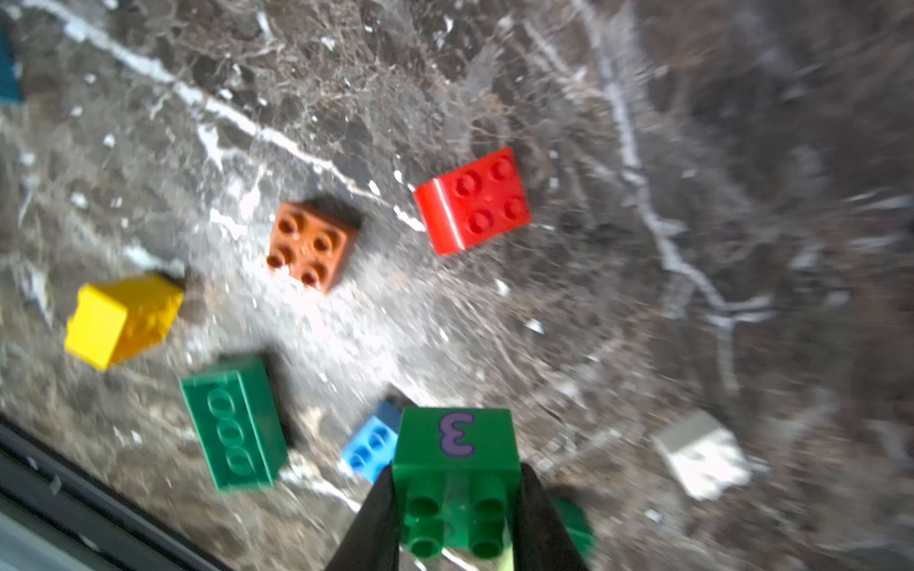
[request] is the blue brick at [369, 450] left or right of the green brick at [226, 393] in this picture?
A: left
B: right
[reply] B
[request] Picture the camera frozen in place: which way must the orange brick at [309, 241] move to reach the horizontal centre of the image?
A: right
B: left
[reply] A
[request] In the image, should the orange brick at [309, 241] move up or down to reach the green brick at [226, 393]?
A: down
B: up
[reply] A
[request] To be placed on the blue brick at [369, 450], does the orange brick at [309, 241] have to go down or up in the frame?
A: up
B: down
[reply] B
